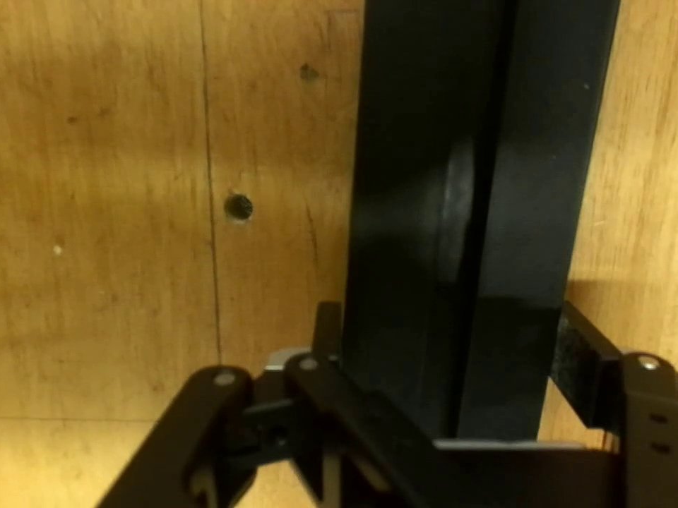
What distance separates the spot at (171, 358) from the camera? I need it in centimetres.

18.7 cm

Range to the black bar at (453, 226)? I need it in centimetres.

13.9 cm

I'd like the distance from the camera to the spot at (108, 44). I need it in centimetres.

16.4 cm

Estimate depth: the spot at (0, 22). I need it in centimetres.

16.4 cm

